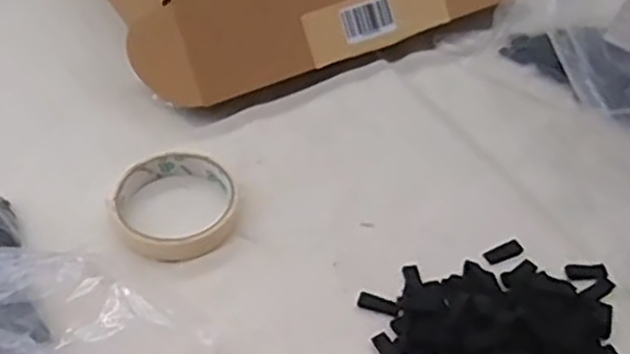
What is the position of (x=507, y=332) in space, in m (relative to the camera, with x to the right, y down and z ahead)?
(0.111, 0.090, 0.419)

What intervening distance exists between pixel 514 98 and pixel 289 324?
0.305 meters

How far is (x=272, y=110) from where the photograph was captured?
0.576m

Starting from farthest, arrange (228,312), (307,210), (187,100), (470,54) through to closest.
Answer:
(470,54) > (187,100) > (307,210) > (228,312)

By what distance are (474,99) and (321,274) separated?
0.229 metres

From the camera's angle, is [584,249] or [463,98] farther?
[463,98]

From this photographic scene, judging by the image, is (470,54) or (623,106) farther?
(470,54)

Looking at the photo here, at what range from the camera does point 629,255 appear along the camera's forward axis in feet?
1.665

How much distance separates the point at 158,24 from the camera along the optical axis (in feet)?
1.799

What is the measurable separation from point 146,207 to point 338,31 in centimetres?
22.1

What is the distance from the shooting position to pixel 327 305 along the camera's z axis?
45.3 centimetres

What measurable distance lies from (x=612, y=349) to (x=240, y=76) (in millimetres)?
328

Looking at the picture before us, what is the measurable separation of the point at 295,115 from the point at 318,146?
3.8 cm

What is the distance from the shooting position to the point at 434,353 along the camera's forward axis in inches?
16.51

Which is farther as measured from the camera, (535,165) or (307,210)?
(535,165)

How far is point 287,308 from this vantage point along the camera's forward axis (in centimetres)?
45.1

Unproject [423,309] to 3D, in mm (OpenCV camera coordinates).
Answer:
(66, 80, 437)

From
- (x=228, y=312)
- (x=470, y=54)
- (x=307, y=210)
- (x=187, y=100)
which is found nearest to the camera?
(x=228, y=312)

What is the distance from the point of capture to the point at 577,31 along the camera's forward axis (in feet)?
1.897

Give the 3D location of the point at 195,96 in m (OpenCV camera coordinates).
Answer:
(-0.093, -0.062, 0.557)

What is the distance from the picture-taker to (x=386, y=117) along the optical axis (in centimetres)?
58.3

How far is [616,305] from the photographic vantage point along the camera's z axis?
18.60 inches

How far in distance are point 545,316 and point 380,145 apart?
0.185 metres
